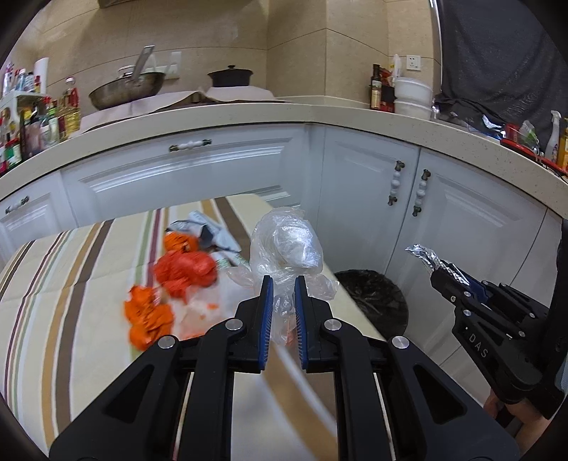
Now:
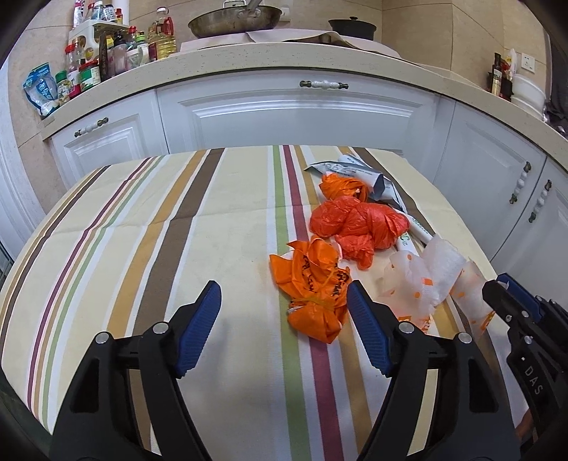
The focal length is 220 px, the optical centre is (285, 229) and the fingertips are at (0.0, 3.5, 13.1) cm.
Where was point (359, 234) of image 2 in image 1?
[178, 277]
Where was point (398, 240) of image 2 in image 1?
[218, 276]
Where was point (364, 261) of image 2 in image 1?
[184, 297]
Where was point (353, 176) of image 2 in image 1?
[187, 231]
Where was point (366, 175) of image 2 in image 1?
[195, 228]
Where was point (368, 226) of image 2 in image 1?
[182, 271]
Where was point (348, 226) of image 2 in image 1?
[171, 273]
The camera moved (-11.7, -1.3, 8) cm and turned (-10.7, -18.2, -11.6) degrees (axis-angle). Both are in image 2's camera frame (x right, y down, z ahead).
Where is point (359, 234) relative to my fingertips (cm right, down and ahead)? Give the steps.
In image 1: (178, 277)
Lens distortion: too large to triangulate
Estimated depth: about 19.0 cm
Right of the camera: about 6.7 cm
Down from the camera: about 0.4 cm
Offset = (right, down, depth) - fingertips = (6.7, 0.4, 19.0) - (0.0, 3.5, 13.1) = (6.7, -3.1, 5.9) cm
Would the fingertips close on that exact spot? no
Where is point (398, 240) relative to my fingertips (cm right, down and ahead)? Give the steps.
In image 1: (218, 276)
Lens distortion: too large to triangulate
Estimated depth: about 20.4 cm
Right of the camera: about 11.7 cm
Down from the camera: about 1.1 cm
Offset = (right, down, depth) - fingertips = (11.7, 1.1, 20.4) - (0.0, 3.5, 13.1) = (11.7, -2.4, 7.3) cm
Would the fingertips close on that exact spot? no
